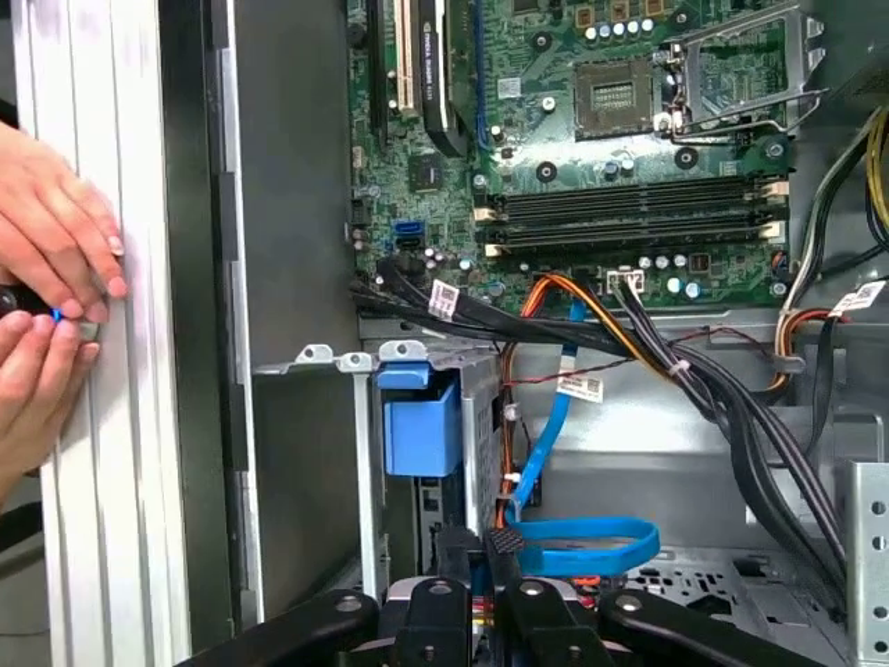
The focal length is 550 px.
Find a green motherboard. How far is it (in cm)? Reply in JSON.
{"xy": [572, 179], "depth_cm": 31.4}
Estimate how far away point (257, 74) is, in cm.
22.0
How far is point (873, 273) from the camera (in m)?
0.285
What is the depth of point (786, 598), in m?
0.279
